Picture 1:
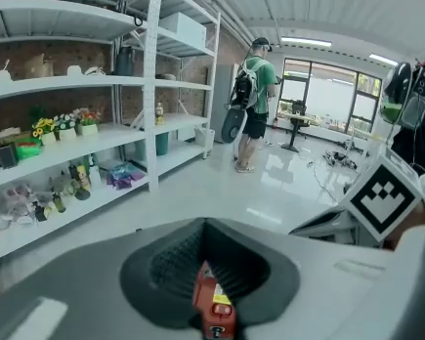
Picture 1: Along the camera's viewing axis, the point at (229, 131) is 5.3 feet out.
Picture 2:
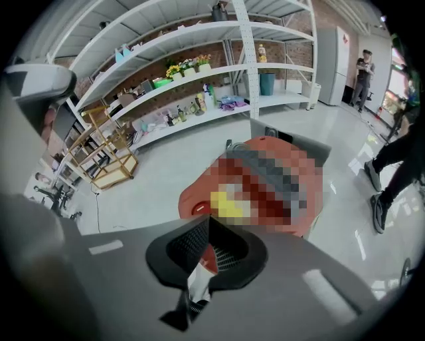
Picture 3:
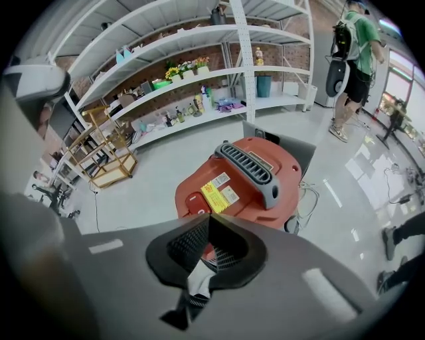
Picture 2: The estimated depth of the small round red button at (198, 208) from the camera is 0.5 feet.
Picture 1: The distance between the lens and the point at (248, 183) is 5.5 feet.
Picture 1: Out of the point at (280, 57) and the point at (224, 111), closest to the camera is the point at (224, 111).
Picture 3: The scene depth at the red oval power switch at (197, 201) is 0.5 feet.
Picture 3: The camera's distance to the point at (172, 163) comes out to 2.9 feet.
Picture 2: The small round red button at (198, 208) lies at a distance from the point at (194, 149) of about 2.7 feet.
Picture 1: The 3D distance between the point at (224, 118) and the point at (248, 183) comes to 4.5 feet.
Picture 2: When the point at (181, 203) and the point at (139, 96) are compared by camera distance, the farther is the point at (139, 96).
